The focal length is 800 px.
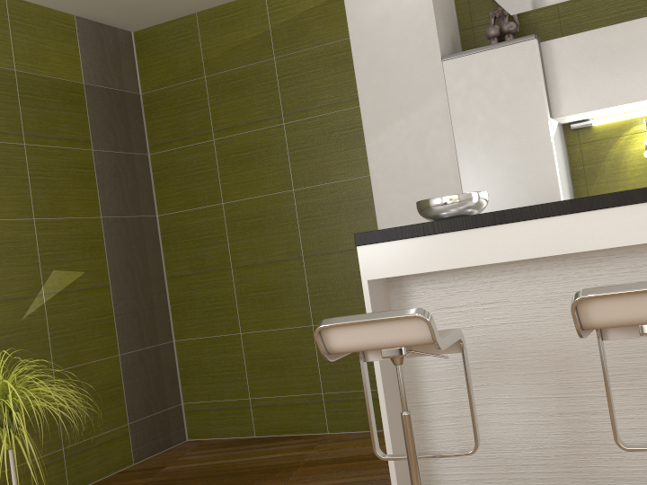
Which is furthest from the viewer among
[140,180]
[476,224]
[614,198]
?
[140,180]

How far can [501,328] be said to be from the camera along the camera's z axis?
3208mm

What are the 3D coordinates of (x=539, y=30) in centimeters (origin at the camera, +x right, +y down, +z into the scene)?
(129, -126, 465)

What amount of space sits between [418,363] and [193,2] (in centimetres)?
283

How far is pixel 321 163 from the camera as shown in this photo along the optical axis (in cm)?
481

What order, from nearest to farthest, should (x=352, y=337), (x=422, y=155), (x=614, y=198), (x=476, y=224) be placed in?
1. (x=352, y=337)
2. (x=614, y=198)
3. (x=476, y=224)
4. (x=422, y=155)

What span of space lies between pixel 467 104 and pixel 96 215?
230 centimetres

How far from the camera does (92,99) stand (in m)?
4.97

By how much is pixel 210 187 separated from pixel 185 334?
988 mm

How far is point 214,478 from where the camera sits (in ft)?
13.9

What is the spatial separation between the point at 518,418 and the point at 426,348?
603mm

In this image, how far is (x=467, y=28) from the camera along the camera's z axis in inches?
191

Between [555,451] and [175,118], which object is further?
[175,118]

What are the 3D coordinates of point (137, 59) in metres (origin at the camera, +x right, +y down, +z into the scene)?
(-1.25, -1.23, 5.40)

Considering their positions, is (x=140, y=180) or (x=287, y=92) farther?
(x=140, y=180)

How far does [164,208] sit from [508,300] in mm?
2842

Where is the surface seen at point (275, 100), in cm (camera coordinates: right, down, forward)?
(-30, -88, 493)

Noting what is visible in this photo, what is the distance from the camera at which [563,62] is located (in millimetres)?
4273

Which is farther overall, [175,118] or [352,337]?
[175,118]

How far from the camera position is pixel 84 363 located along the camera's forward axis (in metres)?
4.62

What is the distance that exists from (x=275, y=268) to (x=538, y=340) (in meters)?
2.19

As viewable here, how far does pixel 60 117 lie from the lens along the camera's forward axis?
471 cm

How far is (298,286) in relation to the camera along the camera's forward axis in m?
4.92
